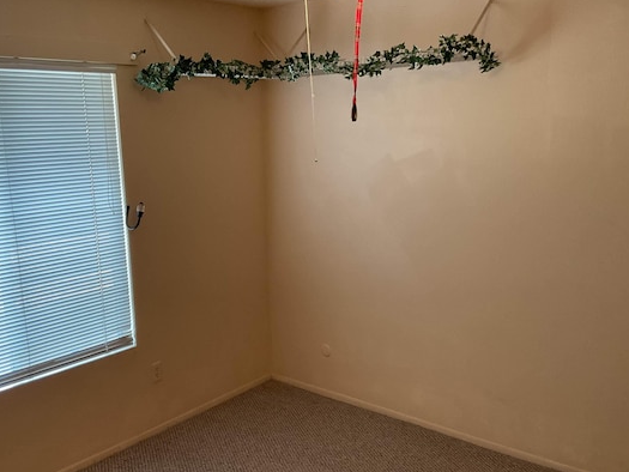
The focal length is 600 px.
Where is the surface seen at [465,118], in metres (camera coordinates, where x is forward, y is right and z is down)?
(2.96, 0.74, -0.58)

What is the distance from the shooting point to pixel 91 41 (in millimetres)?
2800

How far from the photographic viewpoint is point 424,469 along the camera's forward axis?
116 inches

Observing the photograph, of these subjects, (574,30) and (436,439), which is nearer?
(574,30)

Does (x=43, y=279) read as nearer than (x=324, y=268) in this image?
Yes

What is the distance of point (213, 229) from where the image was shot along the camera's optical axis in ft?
11.6

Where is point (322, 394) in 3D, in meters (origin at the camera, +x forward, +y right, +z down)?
(3.78, 0.05, 1.01)

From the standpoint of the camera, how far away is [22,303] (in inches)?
105

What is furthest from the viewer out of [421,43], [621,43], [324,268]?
[324,268]

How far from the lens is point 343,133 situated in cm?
340

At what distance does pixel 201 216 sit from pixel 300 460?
1.45 meters

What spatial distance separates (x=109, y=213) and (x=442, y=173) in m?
1.69

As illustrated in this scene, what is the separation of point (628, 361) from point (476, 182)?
3.47 ft

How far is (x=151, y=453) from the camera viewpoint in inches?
122

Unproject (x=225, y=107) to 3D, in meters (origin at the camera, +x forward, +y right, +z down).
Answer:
(3.51, -0.52, -0.75)

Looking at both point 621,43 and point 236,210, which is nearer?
point 621,43

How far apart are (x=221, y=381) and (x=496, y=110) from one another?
2.24 m

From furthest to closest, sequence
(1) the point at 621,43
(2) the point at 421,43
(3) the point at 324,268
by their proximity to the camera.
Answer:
(3) the point at 324,268 → (2) the point at 421,43 → (1) the point at 621,43

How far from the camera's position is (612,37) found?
2.54 m

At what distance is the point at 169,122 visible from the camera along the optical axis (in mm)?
3198

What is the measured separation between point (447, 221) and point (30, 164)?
6.60 feet

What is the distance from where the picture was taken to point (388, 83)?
318 centimetres

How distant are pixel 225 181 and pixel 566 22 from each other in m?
1.95
